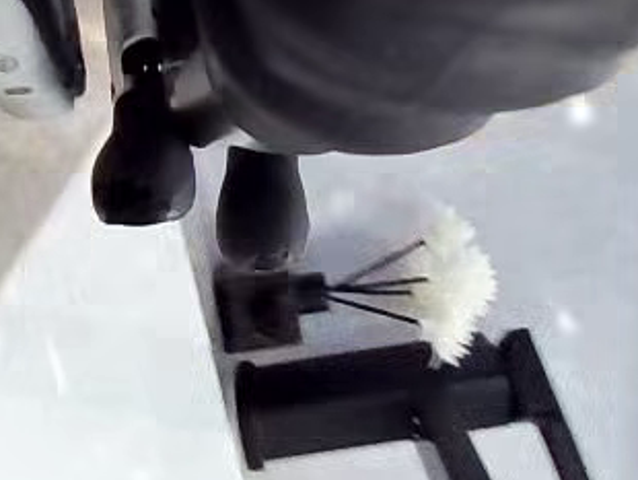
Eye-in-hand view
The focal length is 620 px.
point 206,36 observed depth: 7 centimetres.
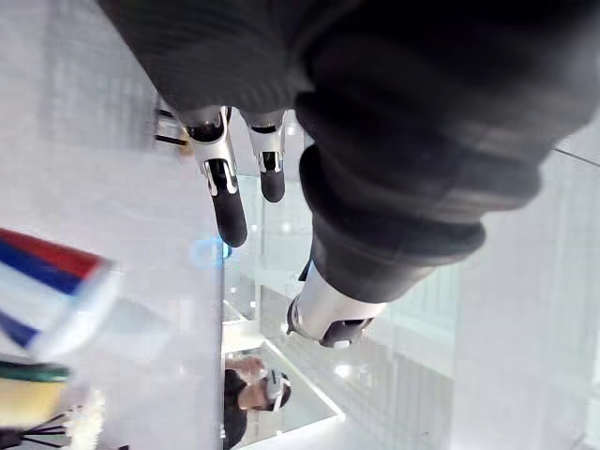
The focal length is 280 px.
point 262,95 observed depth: 7 centimetres.
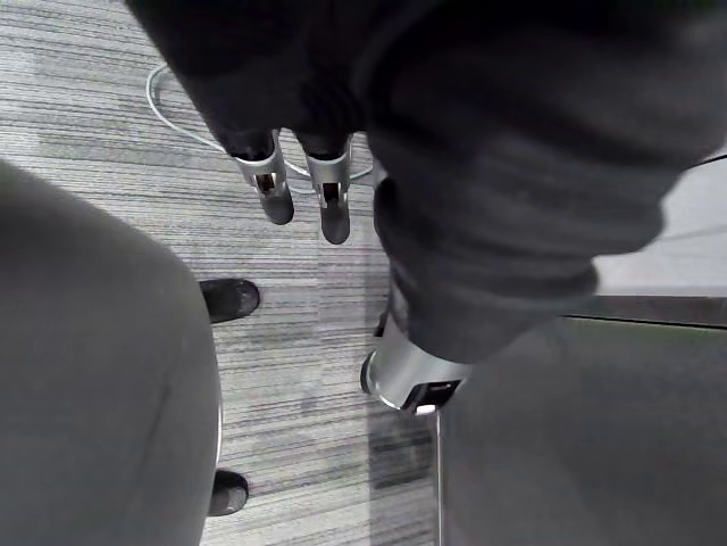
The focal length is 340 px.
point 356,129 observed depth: 7 centimetres.
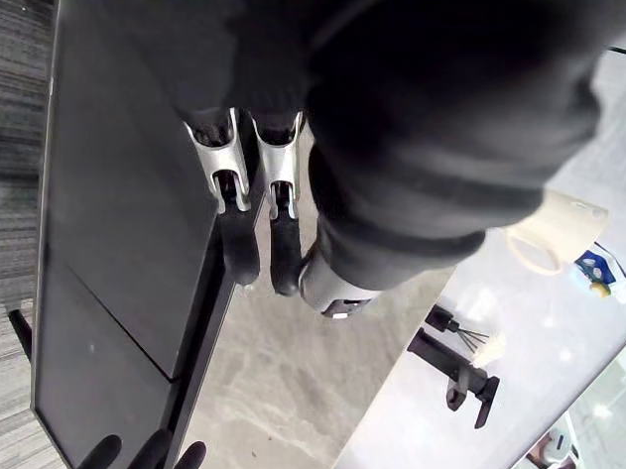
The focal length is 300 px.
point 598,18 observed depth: 3 centimetres.
